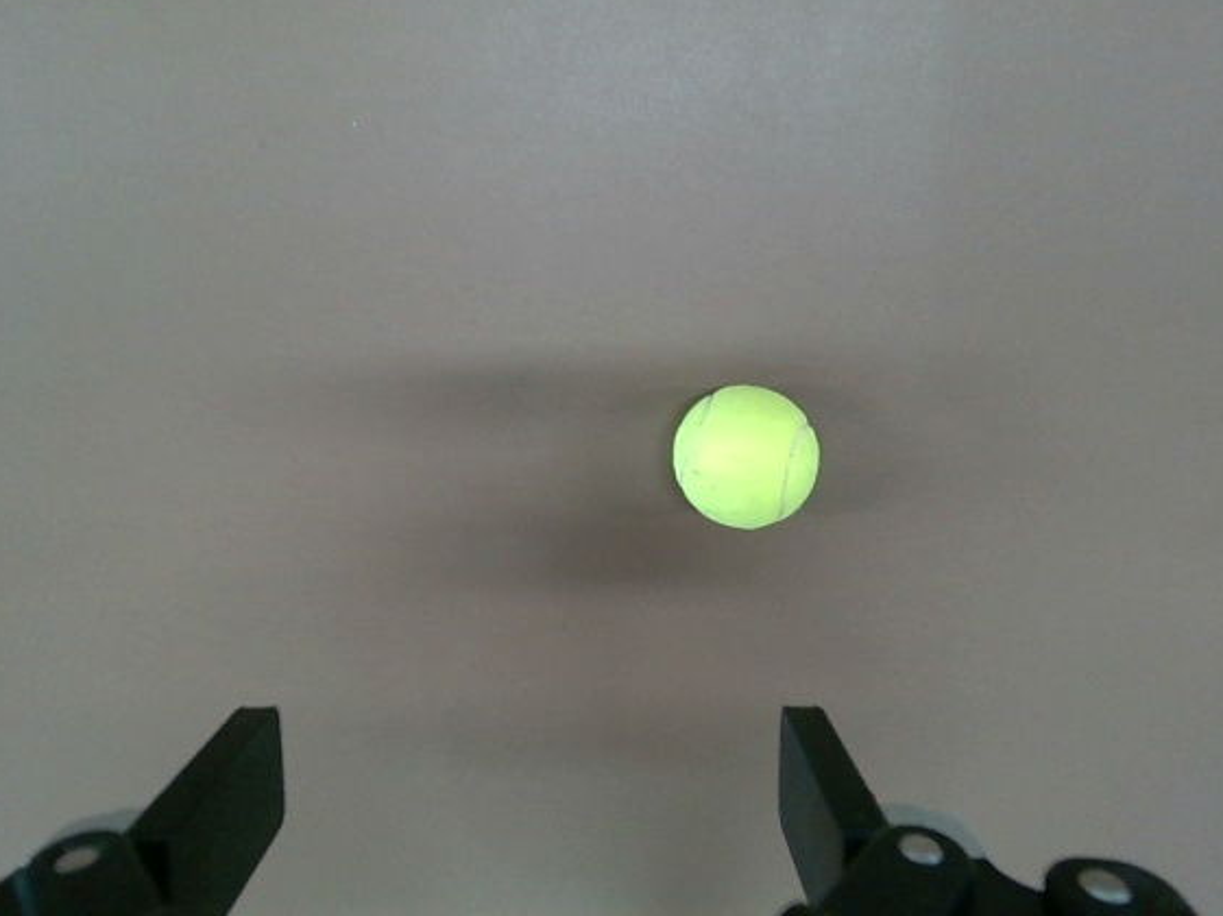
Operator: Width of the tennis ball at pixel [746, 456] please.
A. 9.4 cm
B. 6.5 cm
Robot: B
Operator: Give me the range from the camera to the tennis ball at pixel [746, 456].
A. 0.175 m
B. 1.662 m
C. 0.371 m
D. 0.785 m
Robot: C
